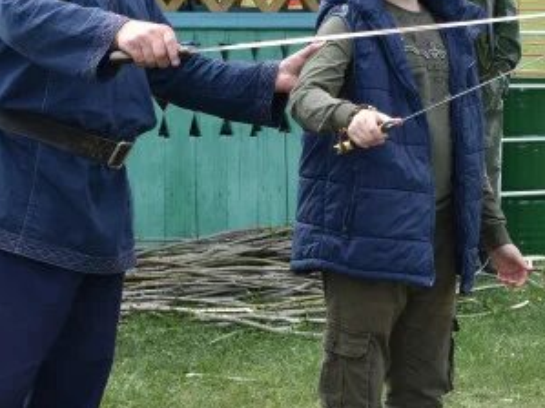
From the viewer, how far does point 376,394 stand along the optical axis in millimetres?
4411

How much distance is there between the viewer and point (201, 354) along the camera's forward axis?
7.39 meters

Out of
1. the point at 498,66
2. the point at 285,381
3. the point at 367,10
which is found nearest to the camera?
the point at 367,10

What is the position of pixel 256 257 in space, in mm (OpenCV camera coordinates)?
(-81, 270, 8745)

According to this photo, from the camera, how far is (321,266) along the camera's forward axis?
4335 mm

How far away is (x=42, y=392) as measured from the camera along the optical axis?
4306 mm

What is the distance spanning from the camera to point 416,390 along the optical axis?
4.59 meters

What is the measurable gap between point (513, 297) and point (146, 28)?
5.29m

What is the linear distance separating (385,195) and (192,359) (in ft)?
10.3

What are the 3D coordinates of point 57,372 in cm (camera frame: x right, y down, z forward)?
(-52, 41, 428)

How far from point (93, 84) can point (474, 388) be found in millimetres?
3223

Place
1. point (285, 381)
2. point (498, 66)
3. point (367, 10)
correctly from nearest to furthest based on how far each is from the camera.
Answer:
point (367, 10) < point (285, 381) < point (498, 66)

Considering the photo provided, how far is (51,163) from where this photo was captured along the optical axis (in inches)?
160

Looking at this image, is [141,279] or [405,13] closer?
[405,13]

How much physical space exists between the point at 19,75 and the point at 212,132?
16.5ft

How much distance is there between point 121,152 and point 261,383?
290 cm

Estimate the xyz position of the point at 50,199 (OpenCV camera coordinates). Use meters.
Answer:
(-0.51, -0.01, 4.05)

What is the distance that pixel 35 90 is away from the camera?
4.00 meters

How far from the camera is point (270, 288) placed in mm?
8423

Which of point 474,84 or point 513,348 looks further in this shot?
point 513,348

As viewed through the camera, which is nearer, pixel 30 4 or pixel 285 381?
pixel 30 4

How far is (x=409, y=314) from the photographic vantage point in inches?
178

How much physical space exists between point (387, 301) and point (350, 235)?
8.1 inches
